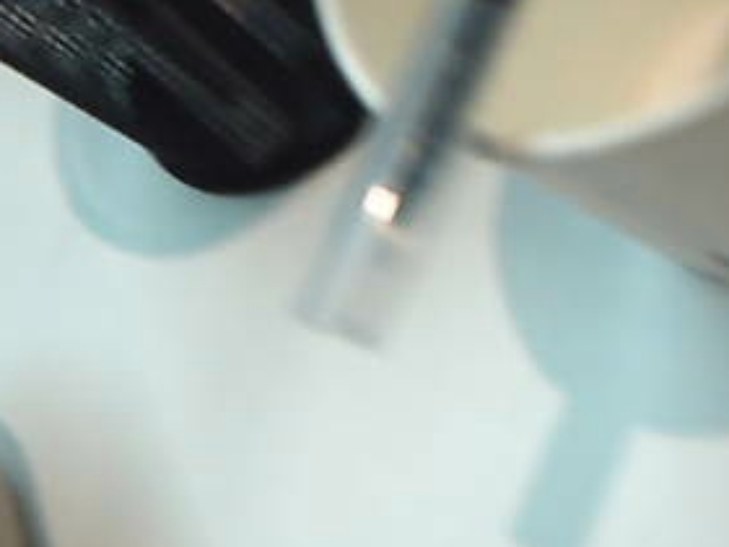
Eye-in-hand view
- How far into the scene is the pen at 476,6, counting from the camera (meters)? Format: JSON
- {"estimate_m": 0.117}
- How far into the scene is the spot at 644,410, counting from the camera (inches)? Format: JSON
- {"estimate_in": 7.6}
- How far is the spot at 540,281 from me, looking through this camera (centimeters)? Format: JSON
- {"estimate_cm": 21.0}
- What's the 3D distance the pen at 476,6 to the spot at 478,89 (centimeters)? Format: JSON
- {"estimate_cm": 0.8}
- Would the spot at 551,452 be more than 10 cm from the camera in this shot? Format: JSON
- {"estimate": true}
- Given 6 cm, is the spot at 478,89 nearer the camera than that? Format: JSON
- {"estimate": false}
